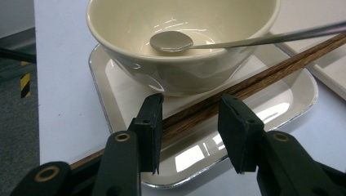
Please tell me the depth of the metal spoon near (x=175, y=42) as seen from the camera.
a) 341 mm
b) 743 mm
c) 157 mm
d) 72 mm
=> c
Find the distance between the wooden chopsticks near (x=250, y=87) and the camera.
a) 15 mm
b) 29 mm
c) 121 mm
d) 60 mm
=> c
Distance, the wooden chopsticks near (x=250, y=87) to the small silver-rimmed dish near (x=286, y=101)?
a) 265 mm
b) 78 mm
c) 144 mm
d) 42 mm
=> d
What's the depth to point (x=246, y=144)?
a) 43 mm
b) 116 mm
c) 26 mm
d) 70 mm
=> d
